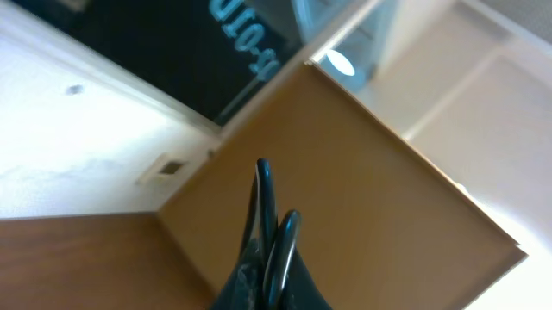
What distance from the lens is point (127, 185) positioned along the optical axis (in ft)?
2.604

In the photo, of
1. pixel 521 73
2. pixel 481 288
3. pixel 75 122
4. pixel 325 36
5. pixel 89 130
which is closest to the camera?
pixel 75 122

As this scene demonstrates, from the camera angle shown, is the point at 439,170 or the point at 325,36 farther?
the point at 325,36

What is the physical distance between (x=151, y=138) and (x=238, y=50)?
0.334 m

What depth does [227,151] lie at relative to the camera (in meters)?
1.025

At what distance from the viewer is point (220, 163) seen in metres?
1.025

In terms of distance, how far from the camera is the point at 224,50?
738 mm

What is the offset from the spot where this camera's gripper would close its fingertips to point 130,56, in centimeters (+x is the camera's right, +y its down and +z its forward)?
(-29.2, -23.3, 46.3)

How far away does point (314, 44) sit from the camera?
3.285ft

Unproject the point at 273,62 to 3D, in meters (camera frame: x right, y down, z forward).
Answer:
(-0.009, -0.315, 0.946)

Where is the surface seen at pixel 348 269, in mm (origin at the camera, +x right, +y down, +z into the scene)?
(218, 348, 854)

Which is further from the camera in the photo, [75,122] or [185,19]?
[185,19]

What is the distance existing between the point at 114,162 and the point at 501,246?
104.1 centimetres

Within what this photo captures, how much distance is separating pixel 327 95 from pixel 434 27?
1413 millimetres

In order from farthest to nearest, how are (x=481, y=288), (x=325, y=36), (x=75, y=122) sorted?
(x=325, y=36), (x=481, y=288), (x=75, y=122)

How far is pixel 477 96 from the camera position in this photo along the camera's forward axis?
5.762 feet

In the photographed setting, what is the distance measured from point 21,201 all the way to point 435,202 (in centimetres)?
102.1

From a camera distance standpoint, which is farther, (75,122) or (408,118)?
(408,118)

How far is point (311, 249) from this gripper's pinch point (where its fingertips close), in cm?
84.6

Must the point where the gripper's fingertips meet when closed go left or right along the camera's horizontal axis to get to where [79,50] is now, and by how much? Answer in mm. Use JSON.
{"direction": "left", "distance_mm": 327}

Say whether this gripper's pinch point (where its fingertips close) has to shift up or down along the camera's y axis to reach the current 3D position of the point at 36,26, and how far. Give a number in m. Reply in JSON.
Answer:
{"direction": "up", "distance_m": 0.220}

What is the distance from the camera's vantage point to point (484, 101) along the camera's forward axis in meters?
1.746

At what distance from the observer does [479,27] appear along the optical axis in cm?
179.0

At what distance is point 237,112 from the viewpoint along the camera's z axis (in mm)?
1017

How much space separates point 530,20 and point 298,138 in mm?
1514

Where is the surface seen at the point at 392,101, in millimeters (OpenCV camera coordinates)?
(785, -368, 1886)

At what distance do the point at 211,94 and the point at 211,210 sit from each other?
16.44 inches
